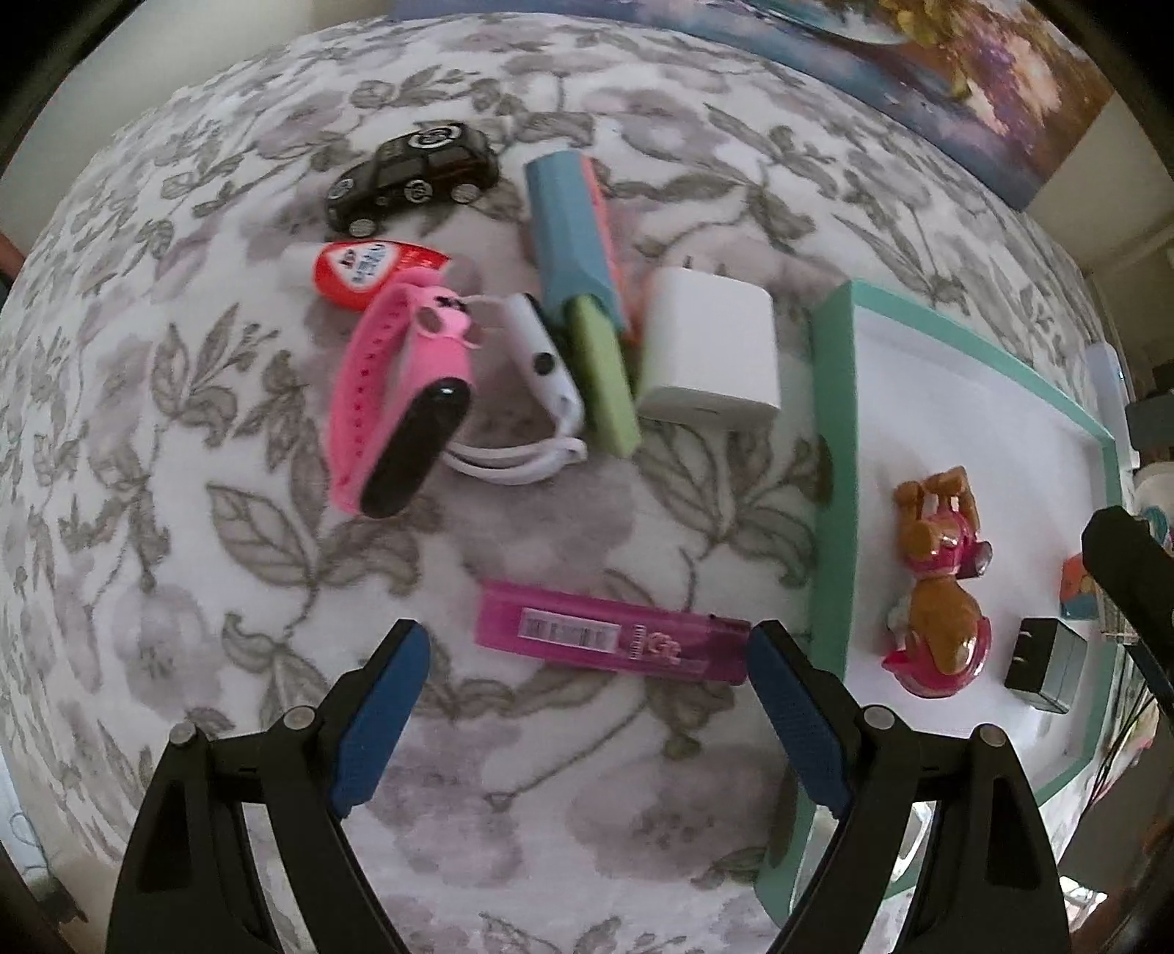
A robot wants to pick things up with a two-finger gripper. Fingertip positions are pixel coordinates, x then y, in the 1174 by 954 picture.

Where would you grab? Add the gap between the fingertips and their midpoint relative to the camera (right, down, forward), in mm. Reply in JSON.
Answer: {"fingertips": [[605, 703], [632, 563]], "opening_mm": 43, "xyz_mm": [10, 38, 126]}

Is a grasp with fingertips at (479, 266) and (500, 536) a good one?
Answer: Yes

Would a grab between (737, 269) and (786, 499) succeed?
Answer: No

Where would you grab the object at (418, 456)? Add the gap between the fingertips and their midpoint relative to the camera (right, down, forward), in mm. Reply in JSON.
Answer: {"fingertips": [[467, 273], [522, 519]], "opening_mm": 81, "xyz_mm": [-27, -35, 123]}

